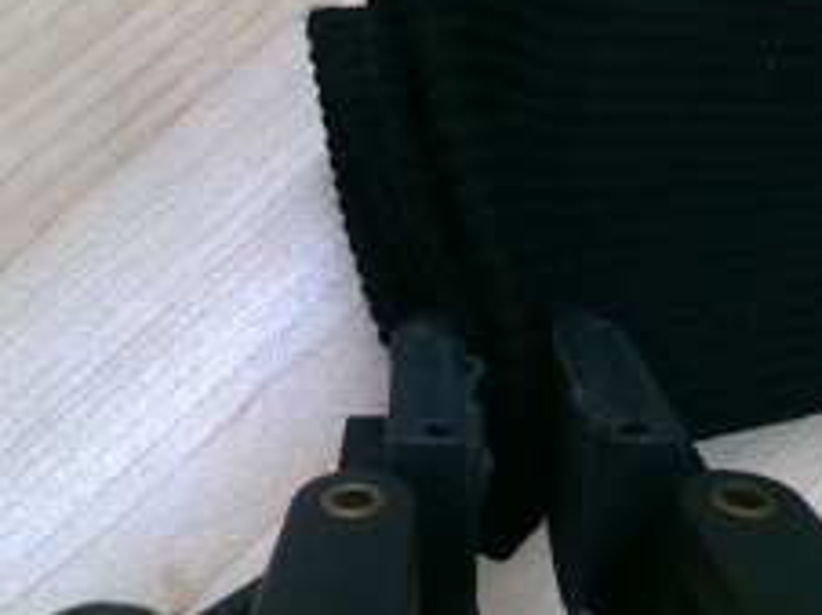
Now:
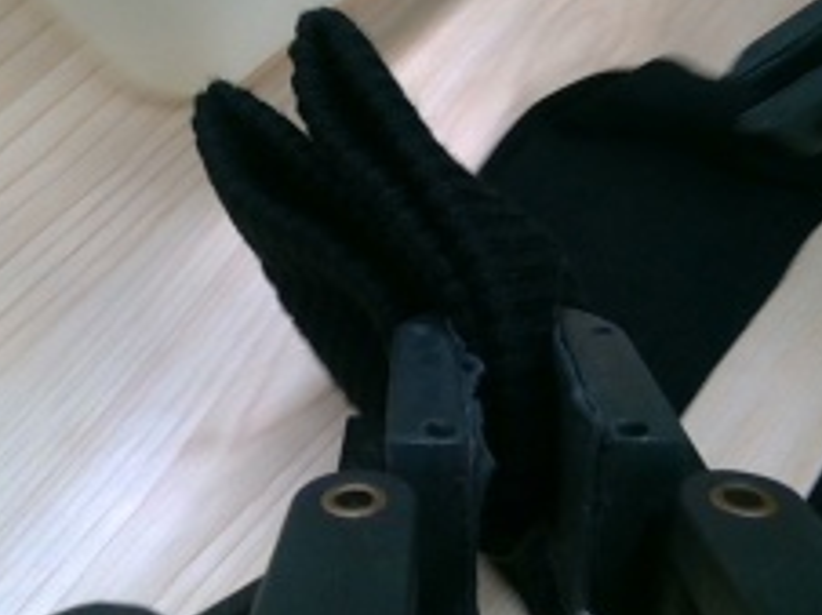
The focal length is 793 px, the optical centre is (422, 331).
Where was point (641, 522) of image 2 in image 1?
on the gripper
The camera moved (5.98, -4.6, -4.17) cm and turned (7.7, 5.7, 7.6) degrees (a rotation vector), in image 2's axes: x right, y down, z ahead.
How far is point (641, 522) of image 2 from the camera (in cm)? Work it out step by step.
Match in image 1: it moves with the camera, so can't triangulate
Estimated depth ≈ 7.8 cm
